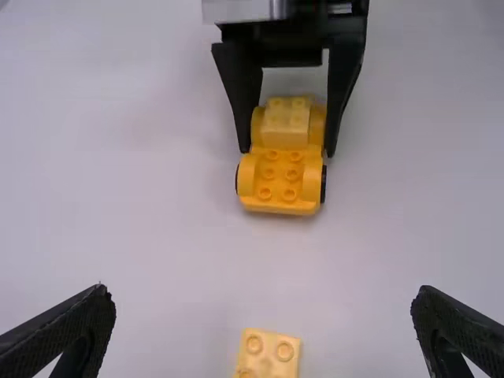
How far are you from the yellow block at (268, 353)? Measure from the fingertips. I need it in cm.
Around 8.5 cm
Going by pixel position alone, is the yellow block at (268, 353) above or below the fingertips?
Below
